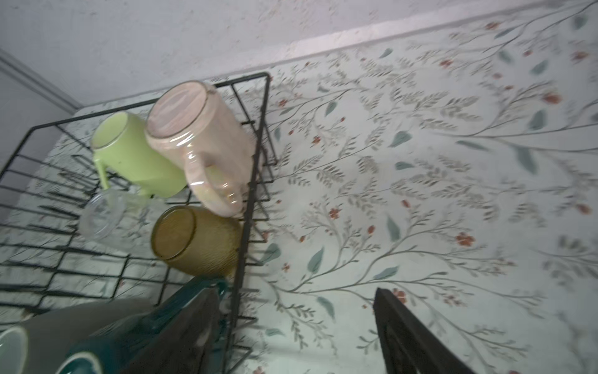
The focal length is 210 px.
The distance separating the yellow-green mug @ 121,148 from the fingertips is 27.7 cm.
